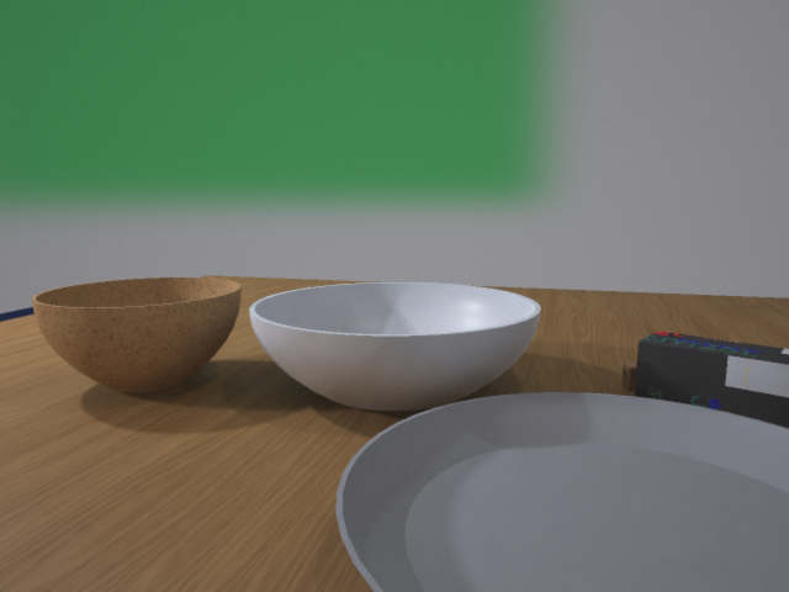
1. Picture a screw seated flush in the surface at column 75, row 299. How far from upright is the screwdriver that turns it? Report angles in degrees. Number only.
83
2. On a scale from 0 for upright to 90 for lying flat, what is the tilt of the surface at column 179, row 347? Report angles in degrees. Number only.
27
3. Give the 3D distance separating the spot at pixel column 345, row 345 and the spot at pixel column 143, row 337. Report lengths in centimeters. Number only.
11.6
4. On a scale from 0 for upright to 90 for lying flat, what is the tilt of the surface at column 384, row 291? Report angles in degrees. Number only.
9
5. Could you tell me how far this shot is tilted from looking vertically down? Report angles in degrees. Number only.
80
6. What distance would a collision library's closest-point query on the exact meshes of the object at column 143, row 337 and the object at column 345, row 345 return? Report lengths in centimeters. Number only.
1.1
